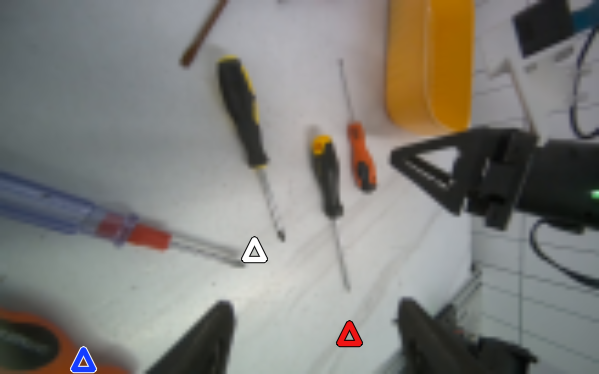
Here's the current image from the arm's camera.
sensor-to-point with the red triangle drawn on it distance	11in
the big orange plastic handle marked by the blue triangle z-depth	5in
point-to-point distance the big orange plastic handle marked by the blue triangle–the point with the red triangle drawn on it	10in
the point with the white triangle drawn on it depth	8in
